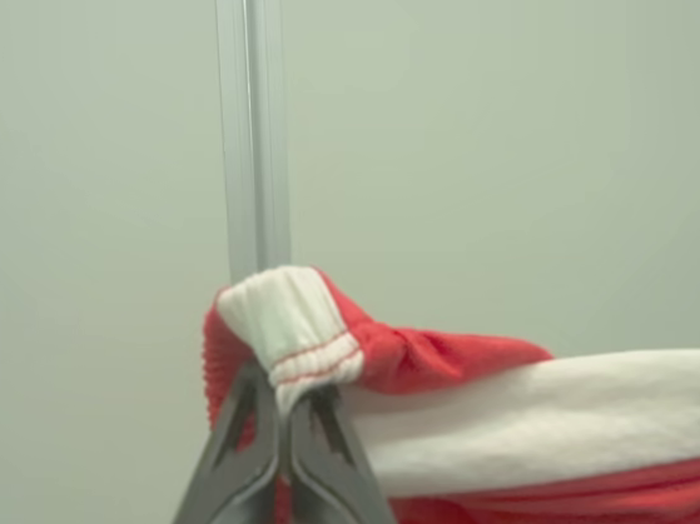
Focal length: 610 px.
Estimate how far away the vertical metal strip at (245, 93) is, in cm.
66.9
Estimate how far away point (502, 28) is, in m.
0.759
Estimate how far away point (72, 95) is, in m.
0.592
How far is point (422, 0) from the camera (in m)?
0.723
